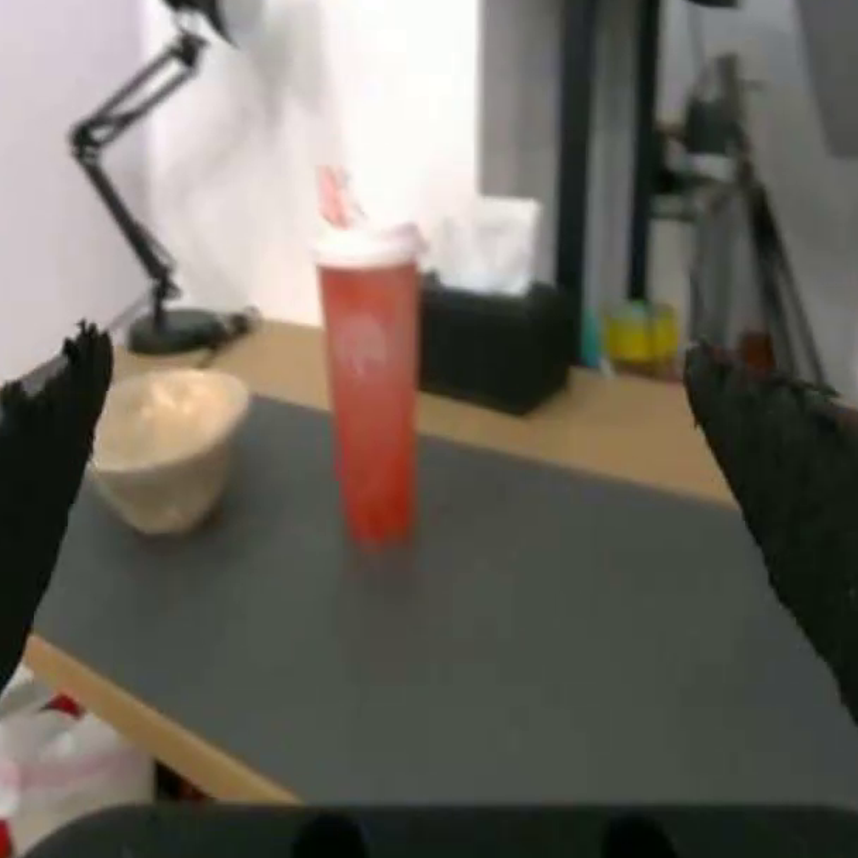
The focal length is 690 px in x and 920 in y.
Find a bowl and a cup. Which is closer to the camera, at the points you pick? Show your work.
Bowl: at (167, 429), depth ≈ 66.0 cm
Cup: at (369, 267), depth ≈ 49.1 cm
Comparison: 49.1 < 66.0
Closer to the camera: cup
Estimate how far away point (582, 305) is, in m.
1.05
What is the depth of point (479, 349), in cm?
78.7
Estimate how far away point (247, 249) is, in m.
1.22
